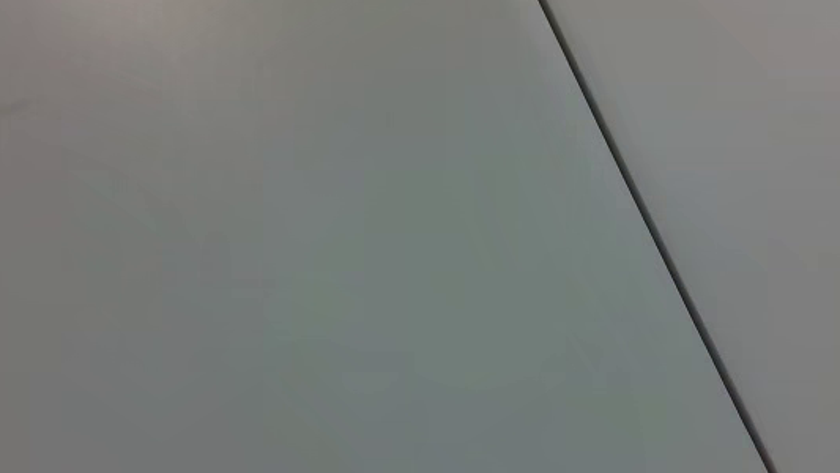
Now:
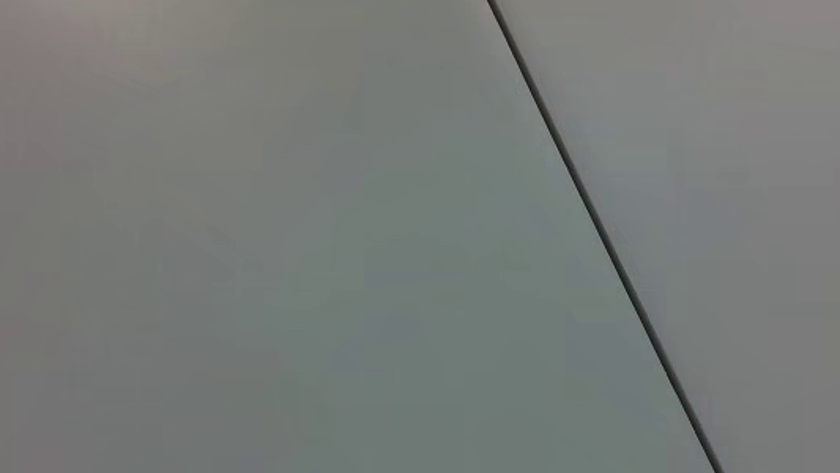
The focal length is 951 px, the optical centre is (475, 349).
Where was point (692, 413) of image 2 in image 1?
[766, 456]
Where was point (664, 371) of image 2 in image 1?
[736, 410]
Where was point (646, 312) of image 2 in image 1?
[717, 348]
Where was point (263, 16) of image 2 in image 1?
[319, 37]
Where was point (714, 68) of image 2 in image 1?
[789, 92]
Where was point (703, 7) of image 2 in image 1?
[777, 28]
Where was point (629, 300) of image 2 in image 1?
[698, 334]
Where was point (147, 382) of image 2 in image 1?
[194, 411]
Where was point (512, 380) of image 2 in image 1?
[574, 417]
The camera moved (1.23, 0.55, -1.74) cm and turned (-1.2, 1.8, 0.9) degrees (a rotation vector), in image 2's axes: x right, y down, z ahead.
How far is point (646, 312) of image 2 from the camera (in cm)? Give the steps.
Same point in image 1: (717, 348)
Lens distortion: small
With the camera's turn undone = (717, 348) rotated by (1.2, -1.8, -0.9) degrees = (685, 325)
Parallax in x = 685 − 646 = 39 px
Pixels from centre = 685 − 475 = 210 px
Depth = (focal length × move right − pixels from centre × move ahead) / parallax = (951 × 1.23 − 210 × (-1.74)) / 39 = (1169.73 − (-365.4)) / 39 = 1535.13 / 39 = 39.4 cm
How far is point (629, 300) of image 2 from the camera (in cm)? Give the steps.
Same point in image 1: (698, 334)
Lens distortion: small
With the camera's turn undone = (698, 334) rotated by (1.2, -1.8, -0.9) degrees = (666, 311)
Parallax in x = 666 − 629 = 37 px
Pixels from centre = 666 − 475 = 191 px
Depth = (focal length × move right − pixels from centre × move ahead) / parallax = (951 × 1.23 − 191 × (-1.74)) / 37 = (1169.73 − (-332.34)) / 37 = 1502.07 / 37 = 40.6 cm
